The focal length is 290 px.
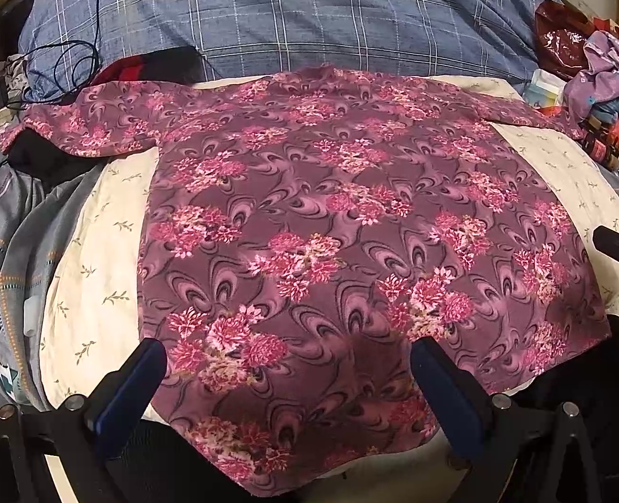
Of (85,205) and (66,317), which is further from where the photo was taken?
(85,205)

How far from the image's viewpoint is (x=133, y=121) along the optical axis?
0.333 meters

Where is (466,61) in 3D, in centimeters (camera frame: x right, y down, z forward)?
(35.1, -41.7, 46.8)

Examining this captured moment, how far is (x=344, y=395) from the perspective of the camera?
0.174 m

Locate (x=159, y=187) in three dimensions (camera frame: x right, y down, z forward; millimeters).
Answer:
(-139, -60, 241)

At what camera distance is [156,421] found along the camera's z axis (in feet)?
0.474

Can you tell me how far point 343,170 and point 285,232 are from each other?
3.69 inches

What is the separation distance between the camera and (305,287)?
0.201 metres

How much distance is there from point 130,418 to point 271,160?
0.244m

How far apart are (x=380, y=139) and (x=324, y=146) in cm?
6.7

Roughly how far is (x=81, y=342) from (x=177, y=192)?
0.156m

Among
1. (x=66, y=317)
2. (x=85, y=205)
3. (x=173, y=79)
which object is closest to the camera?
(x=66, y=317)

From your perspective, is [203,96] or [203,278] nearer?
[203,278]

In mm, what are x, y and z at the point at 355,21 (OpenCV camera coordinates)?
(94, -434, 416)

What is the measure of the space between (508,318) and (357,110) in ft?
0.997

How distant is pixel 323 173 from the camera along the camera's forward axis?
259 millimetres

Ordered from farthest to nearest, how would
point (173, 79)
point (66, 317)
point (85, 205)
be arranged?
point (173, 79) → point (85, 205) → point (66, 317)

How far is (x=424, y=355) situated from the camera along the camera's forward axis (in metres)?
0.099

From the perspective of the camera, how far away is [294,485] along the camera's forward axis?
0.137 m

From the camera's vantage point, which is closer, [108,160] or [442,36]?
[108,160]

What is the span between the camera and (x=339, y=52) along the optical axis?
448 millimetres

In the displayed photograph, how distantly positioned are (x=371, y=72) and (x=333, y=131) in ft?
0.846

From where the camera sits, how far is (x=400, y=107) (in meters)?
0.362
